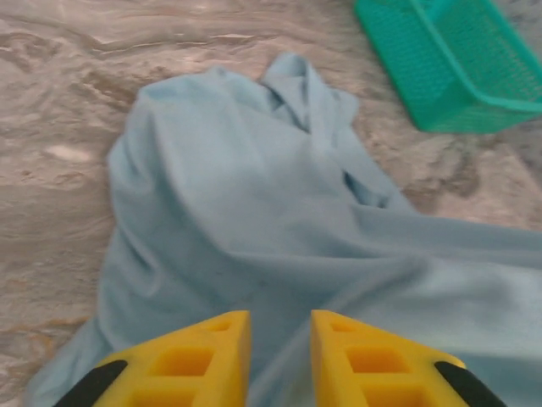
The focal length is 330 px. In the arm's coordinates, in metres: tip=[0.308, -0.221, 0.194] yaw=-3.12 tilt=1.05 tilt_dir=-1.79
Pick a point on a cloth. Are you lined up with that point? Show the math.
Cloth: at (255, 205)
Spot straight below the gripper: (181, 376)
Gap right in the picture ≈ 0.039 m
Gap up in the picture ≈ 0.132 m
Picture right, in the arm's axes = (cos(yaw), sin(yaw)) = (cos(-3.12), sin(-3.12)) = (-1.000, -0.022)
Picture up, in the arm's axes = (-sin(yaw), cos(yaw)) = (0.022, -1.000)
Move = gap right × picture right + gap up × picture up = 0.039 × (-1.000, -0.022) + 0.132 × (0.022, -1.000) = (-0.036, -0.133) m
New position = tip + move = (0.308, -0.221) + (-0.036, -0.133) = (0.272, -0.354) m
Distance to move = √((-0.036)² + (-0.133)²) = 0.138 m
Lined up (within 0.02 m)? 0.138 ≥ 0.02, so no
